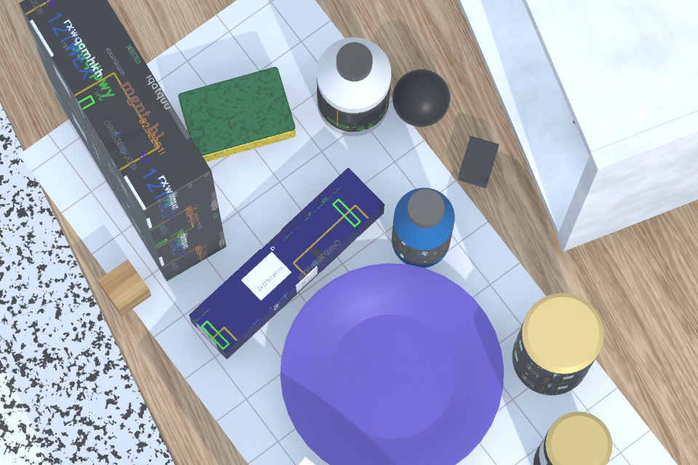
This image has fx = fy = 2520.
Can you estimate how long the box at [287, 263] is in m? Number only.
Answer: 0.2
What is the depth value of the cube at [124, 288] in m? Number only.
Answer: 2.1
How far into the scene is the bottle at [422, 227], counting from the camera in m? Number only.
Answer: 2.1
